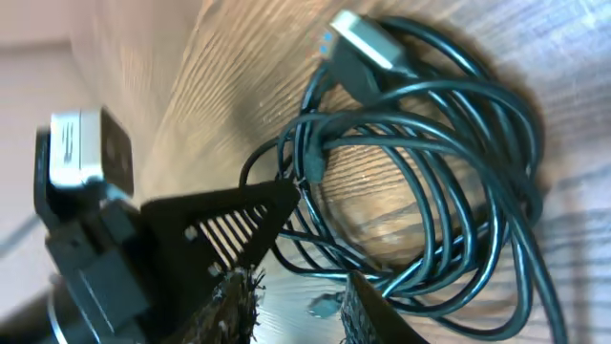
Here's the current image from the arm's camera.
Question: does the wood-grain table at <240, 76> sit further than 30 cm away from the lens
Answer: Nope

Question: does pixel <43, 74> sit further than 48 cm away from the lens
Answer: Yep

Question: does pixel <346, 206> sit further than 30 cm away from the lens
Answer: Nope

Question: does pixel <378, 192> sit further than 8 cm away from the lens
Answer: Yep

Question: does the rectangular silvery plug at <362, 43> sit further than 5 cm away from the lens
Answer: Yep

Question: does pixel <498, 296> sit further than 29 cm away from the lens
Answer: Nope

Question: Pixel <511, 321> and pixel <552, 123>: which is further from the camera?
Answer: Pixel <511, 321>

